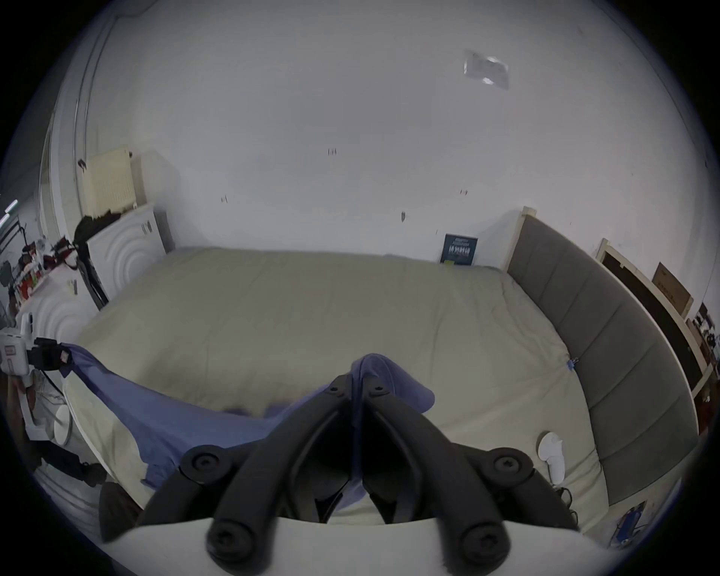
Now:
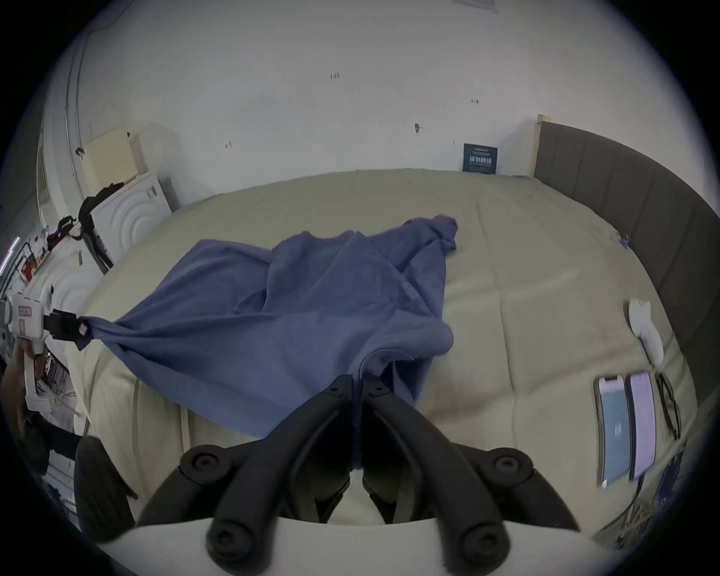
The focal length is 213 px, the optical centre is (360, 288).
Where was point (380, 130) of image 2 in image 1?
[367, 216]
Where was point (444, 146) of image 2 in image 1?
[426, 235]
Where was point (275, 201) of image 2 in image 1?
[264, 291]
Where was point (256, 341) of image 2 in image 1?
hidden
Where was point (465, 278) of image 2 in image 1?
hidden
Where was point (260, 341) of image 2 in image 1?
hidden
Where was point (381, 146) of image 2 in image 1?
[367, 231]
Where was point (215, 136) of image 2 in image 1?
[213, 188]
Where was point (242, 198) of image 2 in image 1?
[235, 270]
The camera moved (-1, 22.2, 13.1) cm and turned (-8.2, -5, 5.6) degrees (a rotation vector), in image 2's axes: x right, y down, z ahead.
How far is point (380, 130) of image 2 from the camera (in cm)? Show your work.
Same point in image 1: (367, 216)
Lens distortion: too large to triangulate
Depth ≈ 78.6 cm
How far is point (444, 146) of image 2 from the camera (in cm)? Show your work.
Same point in image 1: (426, 235)
Lens distortion: too large to triangulate
Depth ≈ 78.7 cm
